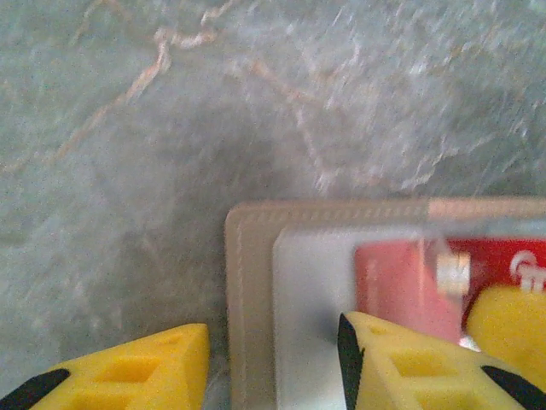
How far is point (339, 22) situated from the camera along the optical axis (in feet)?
0.284

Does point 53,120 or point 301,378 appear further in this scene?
point 301,378

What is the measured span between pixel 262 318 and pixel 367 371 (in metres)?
0.037

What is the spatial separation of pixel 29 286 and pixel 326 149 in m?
0.086

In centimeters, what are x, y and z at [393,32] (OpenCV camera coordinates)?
(3.3, -4.6, 8.9)

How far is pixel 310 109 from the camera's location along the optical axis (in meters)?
0.089

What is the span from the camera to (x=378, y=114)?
0.092 m

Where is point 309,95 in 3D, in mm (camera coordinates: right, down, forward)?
(11, -29, 89)

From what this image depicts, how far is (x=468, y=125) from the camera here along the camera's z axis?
9.7 centimetres

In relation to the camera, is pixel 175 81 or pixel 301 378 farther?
pixel 301 378

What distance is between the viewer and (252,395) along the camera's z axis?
10.2 centimetres

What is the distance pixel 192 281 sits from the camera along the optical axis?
93 mm

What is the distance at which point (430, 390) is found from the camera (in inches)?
2.21

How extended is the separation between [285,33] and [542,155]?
0.284 feet

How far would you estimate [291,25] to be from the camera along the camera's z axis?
85mm

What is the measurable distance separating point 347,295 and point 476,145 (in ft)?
0.192

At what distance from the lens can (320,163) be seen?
0.092 metres

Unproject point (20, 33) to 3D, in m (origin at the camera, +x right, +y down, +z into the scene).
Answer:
(-0.057, -0.040, 0.077)

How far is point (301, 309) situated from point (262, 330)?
0.013m

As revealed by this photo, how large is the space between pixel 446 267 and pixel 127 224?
8.9 centimetres
